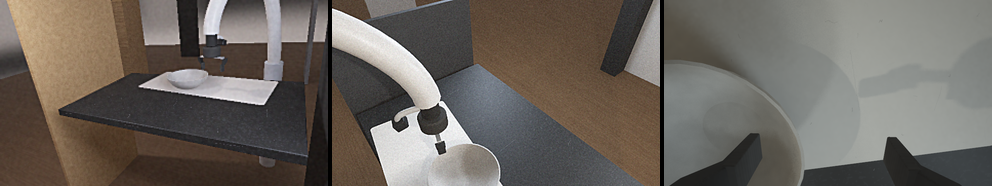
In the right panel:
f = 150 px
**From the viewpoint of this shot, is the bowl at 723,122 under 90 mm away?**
no

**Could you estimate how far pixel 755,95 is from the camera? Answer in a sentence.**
Seen from the camera, pixel 755,95 lies at a depth of 16.4 cm.

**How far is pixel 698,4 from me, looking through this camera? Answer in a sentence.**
From where the picture was taken, pixel 698,4 is about 14.6 cm away.

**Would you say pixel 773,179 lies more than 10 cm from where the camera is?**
yes

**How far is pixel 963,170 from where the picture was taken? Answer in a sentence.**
Looking through the camera, pixel 963,170 is about 22.6 cm away.

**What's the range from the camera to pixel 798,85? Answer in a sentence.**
Looking through the camera, pixel 798,85 is about 17.6 cm away.

